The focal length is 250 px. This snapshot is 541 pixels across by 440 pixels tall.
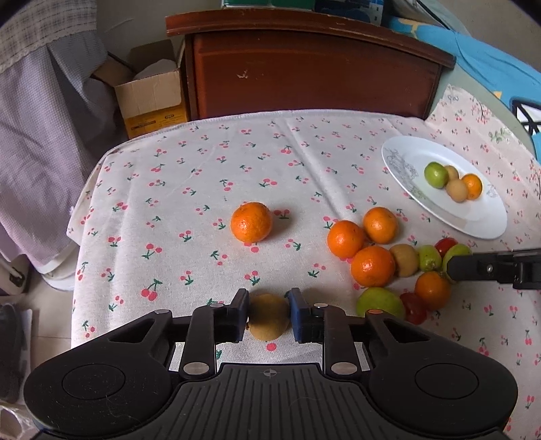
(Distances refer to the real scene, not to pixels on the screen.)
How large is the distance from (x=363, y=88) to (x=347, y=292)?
0.342 meters

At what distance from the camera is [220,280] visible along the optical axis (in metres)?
0.178

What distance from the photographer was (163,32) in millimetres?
473

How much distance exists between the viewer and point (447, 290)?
5.98 inches

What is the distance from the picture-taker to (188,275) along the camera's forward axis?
17.8cm

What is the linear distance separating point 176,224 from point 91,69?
39.0cm

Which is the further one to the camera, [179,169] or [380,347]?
[179,169]

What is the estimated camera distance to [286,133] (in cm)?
31.9

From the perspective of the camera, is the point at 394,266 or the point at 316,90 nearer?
the point at 394,266

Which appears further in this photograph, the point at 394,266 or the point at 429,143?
the point at 429,143

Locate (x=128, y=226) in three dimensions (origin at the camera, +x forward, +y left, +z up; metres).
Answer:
(0.203, 0.129, 0.007)

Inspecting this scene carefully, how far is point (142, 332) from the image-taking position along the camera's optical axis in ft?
0.263

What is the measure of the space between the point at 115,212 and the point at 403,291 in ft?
0.875

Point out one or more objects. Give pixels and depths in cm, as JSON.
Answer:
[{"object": "open cardboard box", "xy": [149, 98], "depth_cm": 37.3}, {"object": "tabletop", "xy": [203, 190], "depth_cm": 24.0}, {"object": "lone orange", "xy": [251, 222], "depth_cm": 18.5}, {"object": "brown kiwi", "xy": [269, 316], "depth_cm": 13.2}]

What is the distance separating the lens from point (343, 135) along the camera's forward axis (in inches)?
12.79

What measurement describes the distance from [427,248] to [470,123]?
33.8 cm

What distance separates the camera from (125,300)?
6.18 inches

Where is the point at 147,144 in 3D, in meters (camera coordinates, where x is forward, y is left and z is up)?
(0.294, 0.166, 0.119)
